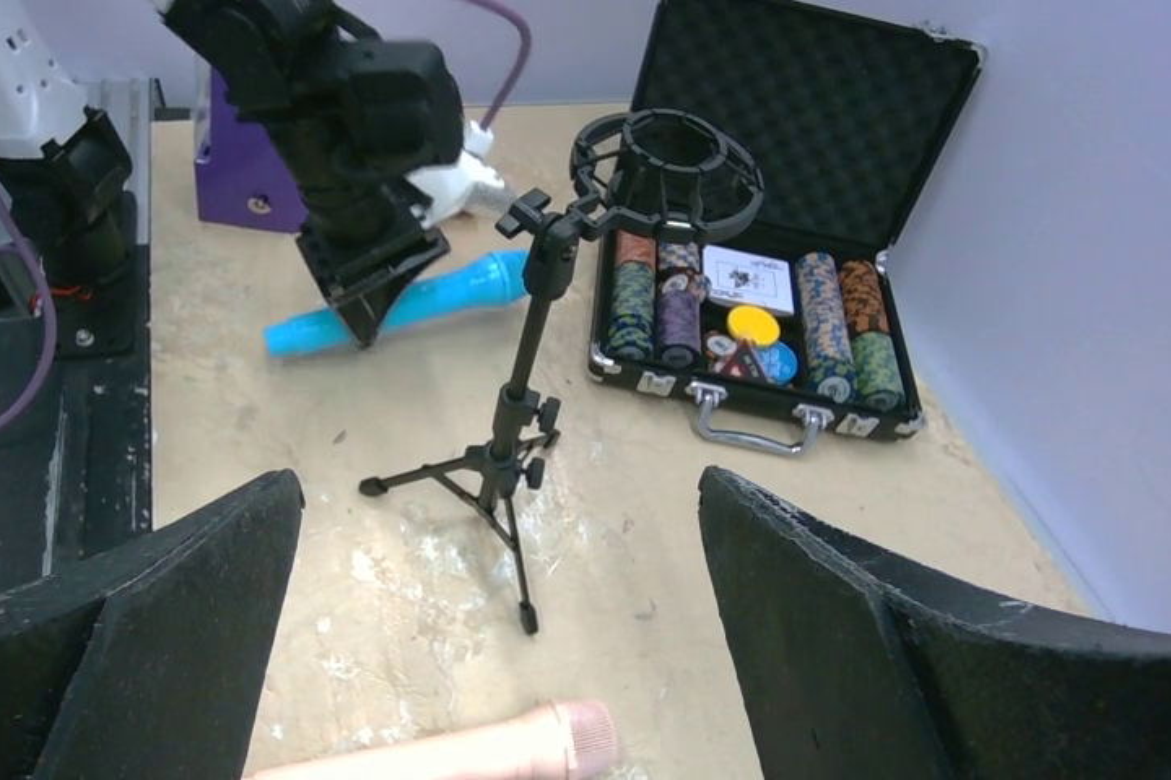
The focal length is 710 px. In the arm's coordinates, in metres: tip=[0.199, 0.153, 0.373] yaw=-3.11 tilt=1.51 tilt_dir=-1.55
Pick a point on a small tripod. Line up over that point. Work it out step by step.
Small tripod: pixel (498, 459)
Where the gripper would land: below the picture
Error right in the picture ~ 0.034 m
Error up in the picture ~ 0.188 m
Picture right, in the arm's axes = (cos(yaw), sin(yaw)) = (cos(-3.11), sin(-3.11)) = (-1.000, -0.032)
Picture up, in the arm's axes = (-sin(yaw), cos(yaw)) = (0.032, -1.000)
Move = error right * picture right + error up * picture up = 0.034 * (-1.000, -0.032) + 0.188 * (0.032, -1.000) = (-0.028, -0.189) m
New position = tip + move = (0.199, 0.153) + (-0.028, -0.189) = (0.171, -0.036) m
Distance to move = sqrt((-0.028)**2 + (-0.189)**2) = 0.191 m
Lined up before moving (within 0.02 m)? 0.191 >= 0.02, so no
